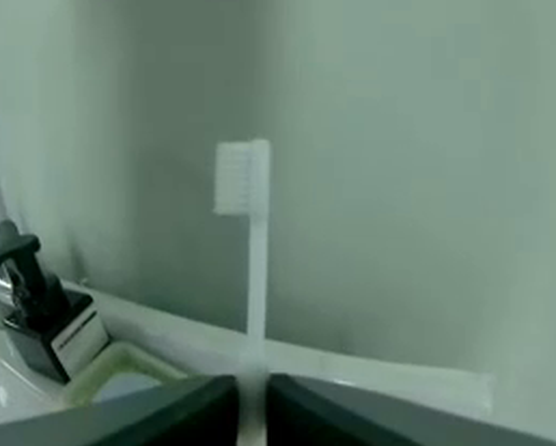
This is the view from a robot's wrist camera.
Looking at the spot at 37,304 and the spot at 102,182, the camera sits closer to the spot at 37,304.
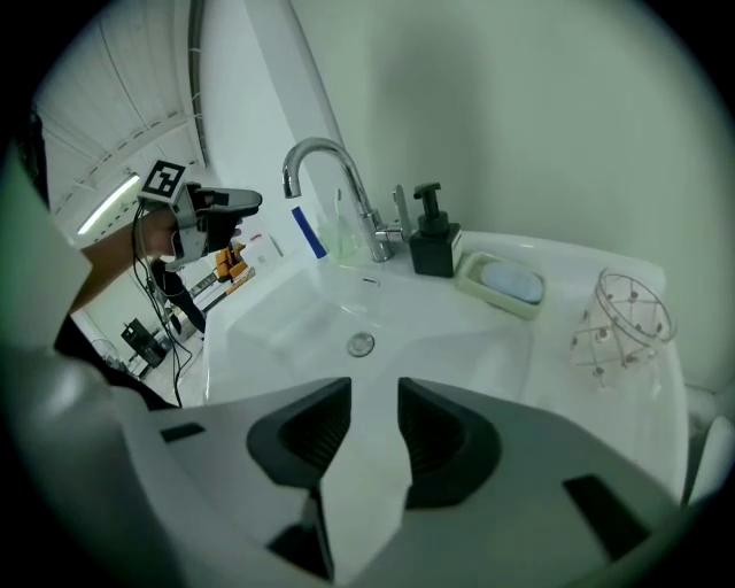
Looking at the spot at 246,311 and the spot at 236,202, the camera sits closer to the spot at 236,202.
